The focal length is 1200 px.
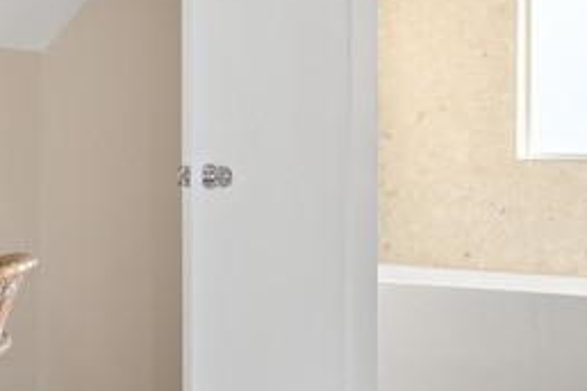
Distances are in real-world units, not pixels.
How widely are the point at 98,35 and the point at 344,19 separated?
95 cm

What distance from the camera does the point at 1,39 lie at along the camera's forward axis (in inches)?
149

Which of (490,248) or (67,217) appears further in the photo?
(490,248)

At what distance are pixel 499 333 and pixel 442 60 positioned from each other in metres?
1.52

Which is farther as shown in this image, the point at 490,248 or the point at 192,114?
the point at 490,248

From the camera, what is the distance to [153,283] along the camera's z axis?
391cm

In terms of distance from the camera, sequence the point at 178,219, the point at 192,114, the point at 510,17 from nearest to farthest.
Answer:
the point at 192,114, the point at 178,219, the point at 510,17

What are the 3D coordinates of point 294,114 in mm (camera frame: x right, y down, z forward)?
(1, -222, 3299)

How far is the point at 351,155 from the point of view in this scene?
343 cm

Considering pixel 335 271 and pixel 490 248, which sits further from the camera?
pixel 490 248

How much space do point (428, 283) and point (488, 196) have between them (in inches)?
31.2

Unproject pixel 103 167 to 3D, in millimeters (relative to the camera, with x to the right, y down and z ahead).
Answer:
(-633, -95, 3954)

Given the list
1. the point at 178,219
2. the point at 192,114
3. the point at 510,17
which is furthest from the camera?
the point at 510,17

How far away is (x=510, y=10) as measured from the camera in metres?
5.37

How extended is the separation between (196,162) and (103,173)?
0.95 meters

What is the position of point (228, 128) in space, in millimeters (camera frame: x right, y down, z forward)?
(-171, -177, 3146)

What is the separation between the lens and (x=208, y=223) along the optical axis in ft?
10.2

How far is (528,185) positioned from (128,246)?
6.86ft

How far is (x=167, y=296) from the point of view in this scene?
3.89 meters

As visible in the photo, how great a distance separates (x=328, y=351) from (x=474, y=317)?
1197mm

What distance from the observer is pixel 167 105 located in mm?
3840

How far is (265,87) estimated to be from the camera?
3.23 metres

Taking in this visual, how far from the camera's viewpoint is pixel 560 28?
17.5 feet
